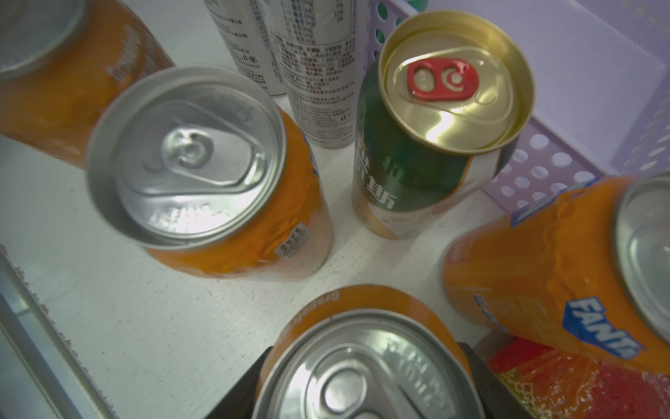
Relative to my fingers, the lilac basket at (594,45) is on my right.
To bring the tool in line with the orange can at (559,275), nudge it right.
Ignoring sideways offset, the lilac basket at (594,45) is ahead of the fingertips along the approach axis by 0.22 m.
